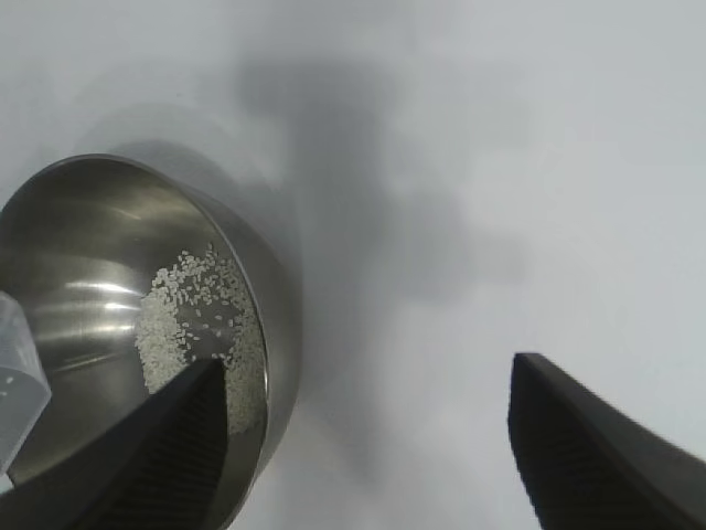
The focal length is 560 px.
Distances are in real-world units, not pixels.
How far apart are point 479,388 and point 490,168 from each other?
9.8 cm

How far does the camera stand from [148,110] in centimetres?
31.5

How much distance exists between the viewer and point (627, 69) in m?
0.23

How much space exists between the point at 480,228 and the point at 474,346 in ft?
0.17

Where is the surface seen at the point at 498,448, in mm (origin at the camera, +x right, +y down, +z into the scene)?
(62, 87, 252)

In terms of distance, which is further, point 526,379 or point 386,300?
point 386,300

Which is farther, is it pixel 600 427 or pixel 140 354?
pixel 140 354

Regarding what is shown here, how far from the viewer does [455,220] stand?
0.849ft

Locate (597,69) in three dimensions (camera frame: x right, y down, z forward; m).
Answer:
(0.100, -0.076, 0.238)

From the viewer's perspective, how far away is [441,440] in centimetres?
26.0

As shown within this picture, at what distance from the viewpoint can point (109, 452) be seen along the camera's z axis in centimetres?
8.2

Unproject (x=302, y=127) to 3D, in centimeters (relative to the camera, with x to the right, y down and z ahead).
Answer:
(-2.7, -6.2, 28.1)

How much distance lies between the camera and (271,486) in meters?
0.29

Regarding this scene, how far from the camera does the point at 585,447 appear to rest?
87 millimetres

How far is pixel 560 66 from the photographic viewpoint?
0.24 m

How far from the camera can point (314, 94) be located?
0.915 feet

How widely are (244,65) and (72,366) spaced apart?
0.18 metres

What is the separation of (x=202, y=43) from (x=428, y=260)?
166 millimetres

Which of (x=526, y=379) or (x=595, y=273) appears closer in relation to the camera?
(x=526, y=379)

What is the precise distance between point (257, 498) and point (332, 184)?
166 mm

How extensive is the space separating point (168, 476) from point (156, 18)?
0.29m
